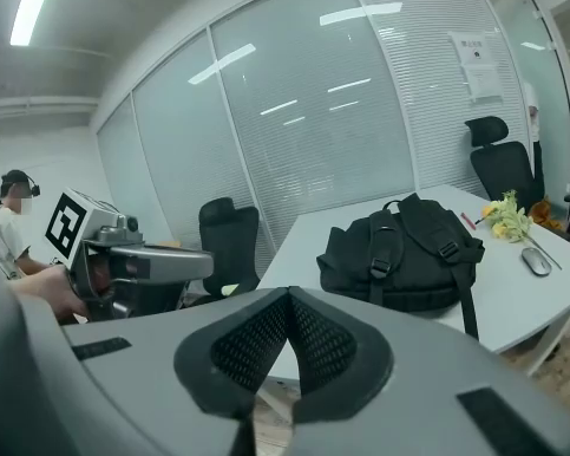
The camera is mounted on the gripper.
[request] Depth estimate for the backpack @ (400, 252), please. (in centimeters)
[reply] 32.0 centimeters.
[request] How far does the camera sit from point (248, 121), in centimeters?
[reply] 107.5 centimeters.
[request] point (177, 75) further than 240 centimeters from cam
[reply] No.
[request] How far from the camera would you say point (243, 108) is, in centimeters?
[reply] 104.2 centimeters.
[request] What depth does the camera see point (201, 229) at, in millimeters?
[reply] 1275 millimeters.
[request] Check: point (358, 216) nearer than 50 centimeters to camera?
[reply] No.
